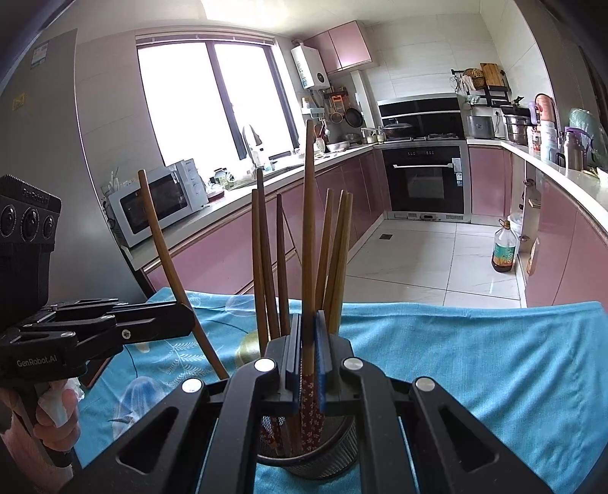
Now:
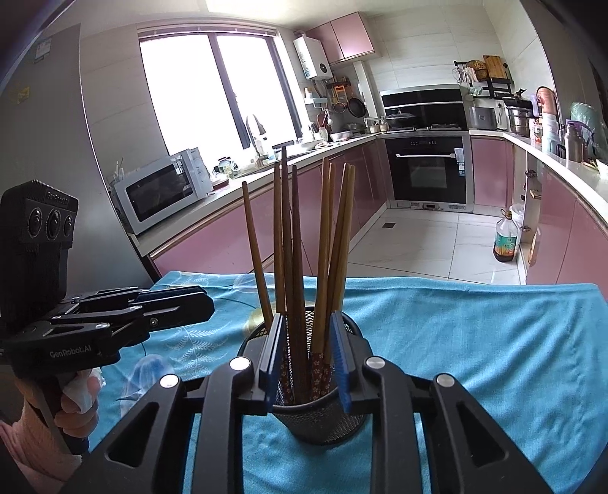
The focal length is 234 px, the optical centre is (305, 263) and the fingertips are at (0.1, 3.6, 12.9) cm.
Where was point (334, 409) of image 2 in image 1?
[327, 456]
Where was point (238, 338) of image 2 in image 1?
[230, 365]
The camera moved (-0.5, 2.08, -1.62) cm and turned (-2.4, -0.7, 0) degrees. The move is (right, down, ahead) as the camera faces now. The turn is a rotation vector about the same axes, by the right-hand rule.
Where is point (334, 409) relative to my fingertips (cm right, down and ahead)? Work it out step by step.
Same point in image 1: (327, 456)
Lens distortion: too large to triangulate
Estimated depth ≈ 13.0 cm
Right of the camera ≈ 1.9 cm
Down from the camera ≈ 9.6 cm
Offset = (right, down, depth) − fingertips = (1.9, 9.6, 13.0) − (0.1, 3.6, 12.9) = (1.8, 6.0, 0.1) cm
If I closed now, would that point be between the fingertips? no
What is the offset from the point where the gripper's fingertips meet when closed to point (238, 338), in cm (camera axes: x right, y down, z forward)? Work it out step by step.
Same point in image 1: (230, 365)
Lens distortion: too large to triangulate
Estimated depth ≈ 30.6 cm
Right of the camera ≈ -9.4 cm
Down from the camera ≈ 10.5 cm
Offset = (right, down, depth) − fingertips = (-9.4, 10.5, 30.6) − (0.1, 3.6, 12.9) = (-9.5, 6.9, 17.7) cm
If I closed now, would that point be between the fingertips? no
